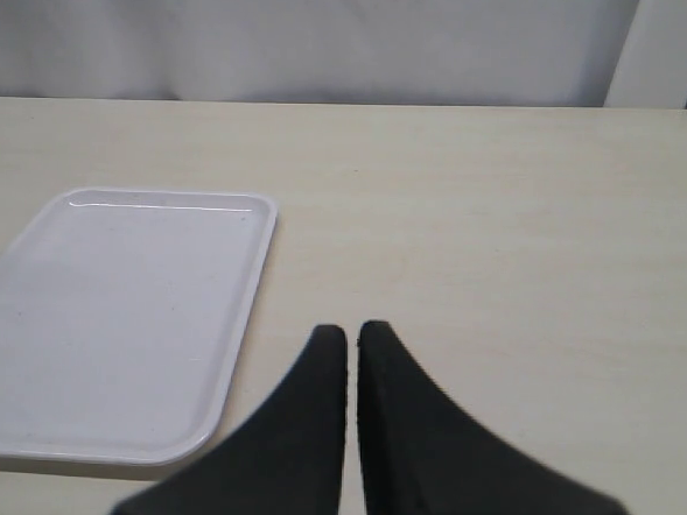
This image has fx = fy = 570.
<question>Work out how far the spot at (437, 467) is from the camera's viewpoint. Round it.</question>
<answer>0.07 meters</answer>
<question>In this picture, how far from the camera is the tray at (112, 312)? Round it.</question>
<answer>0.39 meters</answer>
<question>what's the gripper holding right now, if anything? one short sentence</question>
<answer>the gripper isn't holding anything.</answer>
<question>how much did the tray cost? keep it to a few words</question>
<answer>can't tell from the photo</answer>
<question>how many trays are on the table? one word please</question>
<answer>one</answer>
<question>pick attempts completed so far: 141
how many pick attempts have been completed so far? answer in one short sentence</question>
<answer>141 pick attempts have been completed so far.</answer>
<question>How far is the spot at (574, 221) from where the picture was taken? Round it.</question>
<answer>0.47 meters</answer>
<question>Need to know the nearer one: the spot at (328, 69) or the spot at (319, 491).</question>
<answer>the spot at (319, 491)</answer>
